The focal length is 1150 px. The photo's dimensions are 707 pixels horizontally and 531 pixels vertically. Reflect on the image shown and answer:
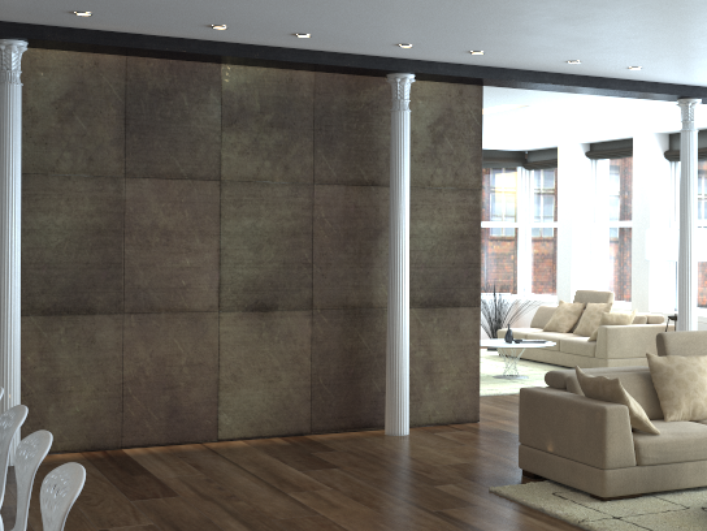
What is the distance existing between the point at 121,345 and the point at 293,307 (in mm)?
1347

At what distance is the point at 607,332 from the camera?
13.1 m

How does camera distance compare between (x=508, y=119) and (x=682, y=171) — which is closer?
(x=682, y=171)

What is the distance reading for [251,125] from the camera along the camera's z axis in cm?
907

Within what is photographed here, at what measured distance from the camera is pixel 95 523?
21.3 feet

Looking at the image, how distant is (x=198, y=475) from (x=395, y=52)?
3451mm

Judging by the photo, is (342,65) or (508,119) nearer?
(342,65)

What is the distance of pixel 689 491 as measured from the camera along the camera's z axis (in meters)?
7.04

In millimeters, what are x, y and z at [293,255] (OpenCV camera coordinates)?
(-471, -79, 9222)

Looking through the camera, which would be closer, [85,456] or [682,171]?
[85,456]

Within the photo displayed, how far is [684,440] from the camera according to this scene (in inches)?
274

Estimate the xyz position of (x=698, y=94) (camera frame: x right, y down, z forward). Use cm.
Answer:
(313, -155, 1021)

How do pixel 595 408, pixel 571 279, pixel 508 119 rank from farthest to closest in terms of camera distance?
1. pixel 571 279
2. pixel 508 119
3. pixel 595 408

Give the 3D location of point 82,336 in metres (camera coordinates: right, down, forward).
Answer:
(-1.95, 0.51, 8.63)

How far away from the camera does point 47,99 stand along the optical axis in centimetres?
849

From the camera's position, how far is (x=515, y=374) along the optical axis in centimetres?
1332

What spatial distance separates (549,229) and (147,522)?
472 inches

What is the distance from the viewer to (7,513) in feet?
22.2

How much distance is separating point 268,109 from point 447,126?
1578 millimetres

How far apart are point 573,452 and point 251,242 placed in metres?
3.25

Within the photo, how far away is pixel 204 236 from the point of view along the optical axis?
29.4 feet

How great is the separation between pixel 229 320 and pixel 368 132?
1.90 m

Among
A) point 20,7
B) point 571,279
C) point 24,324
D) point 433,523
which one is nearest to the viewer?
point 433,523
